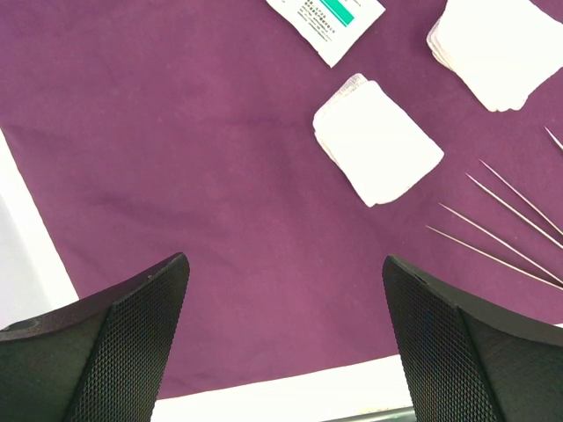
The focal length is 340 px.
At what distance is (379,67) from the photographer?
22.1 centimetres

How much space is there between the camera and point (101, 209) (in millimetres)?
239

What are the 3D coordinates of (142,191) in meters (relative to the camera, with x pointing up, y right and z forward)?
(0.015, -0.099, 0.234)

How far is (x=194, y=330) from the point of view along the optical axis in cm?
26.6

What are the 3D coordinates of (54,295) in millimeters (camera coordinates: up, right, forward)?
(-67, -187, 273)

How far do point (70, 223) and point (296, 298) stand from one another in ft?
0.570

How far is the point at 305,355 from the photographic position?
272 millimetres

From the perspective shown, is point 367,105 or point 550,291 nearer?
point 367,105

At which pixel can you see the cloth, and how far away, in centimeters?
[193, 176], 23.1 centimeters

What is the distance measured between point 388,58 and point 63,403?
0.759 feet

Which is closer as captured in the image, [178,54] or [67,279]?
[178,54]

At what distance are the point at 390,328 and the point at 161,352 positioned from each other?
0.630 ft

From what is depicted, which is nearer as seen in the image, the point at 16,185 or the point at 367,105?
the point at 367,105

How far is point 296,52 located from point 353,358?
0.227 metres

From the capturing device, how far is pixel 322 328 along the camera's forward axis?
26.7cm

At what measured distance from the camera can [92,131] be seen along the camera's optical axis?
0.759ft

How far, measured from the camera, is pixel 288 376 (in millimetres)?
276

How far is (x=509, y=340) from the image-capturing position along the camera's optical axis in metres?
0.064
